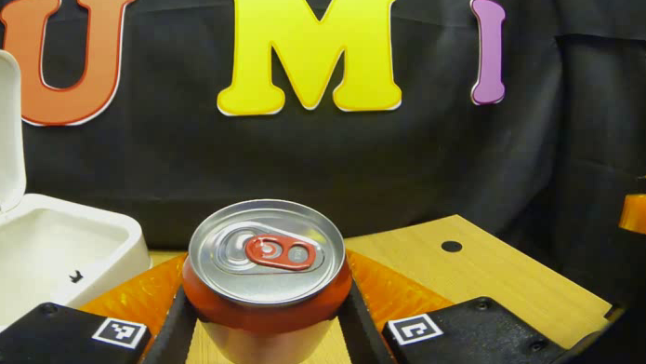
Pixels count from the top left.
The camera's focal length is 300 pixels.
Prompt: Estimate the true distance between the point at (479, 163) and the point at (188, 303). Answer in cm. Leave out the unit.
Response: 75.6

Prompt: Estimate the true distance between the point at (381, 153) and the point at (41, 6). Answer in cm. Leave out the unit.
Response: 73.2

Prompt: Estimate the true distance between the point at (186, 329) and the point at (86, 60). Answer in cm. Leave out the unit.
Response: 49.4

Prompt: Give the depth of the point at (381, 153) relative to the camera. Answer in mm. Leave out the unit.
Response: 565

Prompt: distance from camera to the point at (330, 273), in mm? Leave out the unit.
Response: 100

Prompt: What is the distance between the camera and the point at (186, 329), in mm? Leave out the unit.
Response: 90

